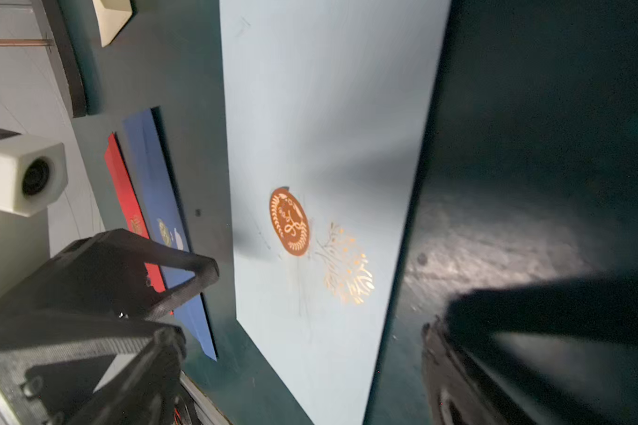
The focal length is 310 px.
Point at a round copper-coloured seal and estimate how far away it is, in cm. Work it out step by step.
Pixel: (287, 213)
Opposite edges: (275, 190), (304, 252)
Size in pixels = √((304 - 275)² + (252 - 190)²) = 68 px
Actual size ≈ 3.1 cm
Distance from the camera = focal length · actual size / size in pixels = 310 · 3.1 / 68 = 14.1 cm
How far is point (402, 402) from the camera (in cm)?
12.2
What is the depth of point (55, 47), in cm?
44.6
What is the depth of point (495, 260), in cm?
8.3
